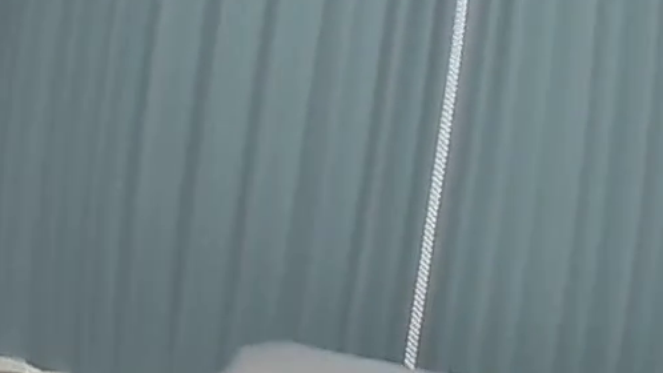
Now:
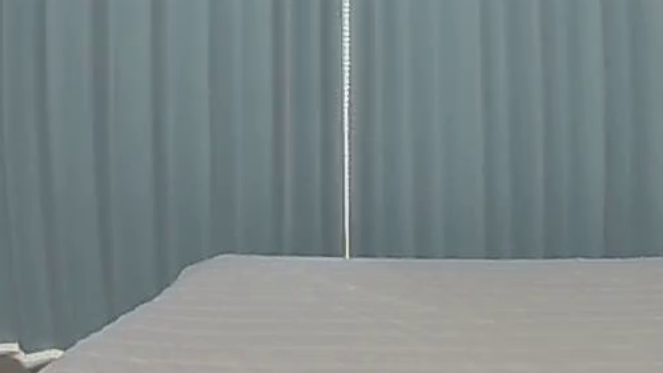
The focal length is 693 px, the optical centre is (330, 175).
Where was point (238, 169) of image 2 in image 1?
[315, 249]
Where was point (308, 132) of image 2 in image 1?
[391, 224]
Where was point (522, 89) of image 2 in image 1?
[617, 215]
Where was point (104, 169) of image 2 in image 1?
[181, 224]
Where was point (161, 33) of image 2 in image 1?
[260, 100]
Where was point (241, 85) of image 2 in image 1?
[332, 166]
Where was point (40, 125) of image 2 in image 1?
[125, 169]
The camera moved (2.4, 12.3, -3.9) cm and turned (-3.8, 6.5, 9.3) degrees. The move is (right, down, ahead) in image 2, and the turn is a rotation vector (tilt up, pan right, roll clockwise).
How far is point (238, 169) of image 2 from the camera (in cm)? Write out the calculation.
Match in image 1: (315, 249)
Lens distortion: small
Corrected for the turn = (315, 249) rotated by (3.8, -6.5, -9.3) degrees = (245, 211)
Disparity in y = 211 - 169 = 42 px
Pixels from centre = 211 - 175 = 36 px
Depth = (focal length × move down - pixels from centre × move ahead) / disparity = (693 × 12.3 - 36 × (-3.9)) / 42 = (8523.9 - (-140.4)) / 42 = 8664.3 / 42 = 206.3 cm
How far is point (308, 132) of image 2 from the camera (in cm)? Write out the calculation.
Match in image 1: (391, 224)
Lens distortion: small
Corrected for the turn = (391, 224) rotated by (3.8, -6.5, -9.3) degrees = (316, 174)
Disparity in y = 174 - 132 = 42 px
Pixels from centre = 174 - 175 = -1 px
Depth = (focal length × move down - pixels from centre × move ahead) / disparity = (693 × 12.3 - (-1) × (-3.9)) / 42 = (8523.9 - 3.9) / 42 = 8520 / 42 = 202.9 cm
